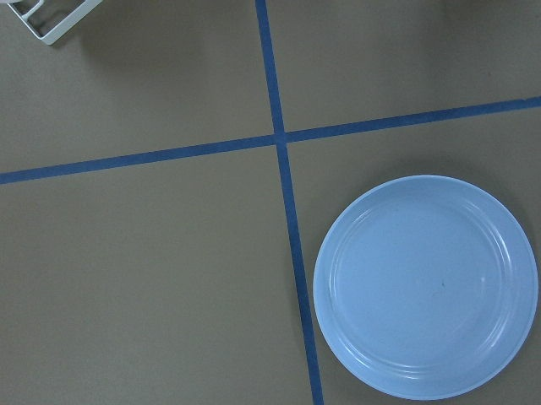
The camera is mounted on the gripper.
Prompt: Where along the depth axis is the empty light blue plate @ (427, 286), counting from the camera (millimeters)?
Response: Approximately 376 mm.

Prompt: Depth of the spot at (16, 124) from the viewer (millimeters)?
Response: I'd say 372 mm.

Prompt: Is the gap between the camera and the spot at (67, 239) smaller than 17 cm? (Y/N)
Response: N

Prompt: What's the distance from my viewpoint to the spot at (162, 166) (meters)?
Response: It's about 0.373 m away.

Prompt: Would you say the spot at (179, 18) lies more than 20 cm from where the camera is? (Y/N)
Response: Y

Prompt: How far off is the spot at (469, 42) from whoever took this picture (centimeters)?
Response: Around 37.1 cm.

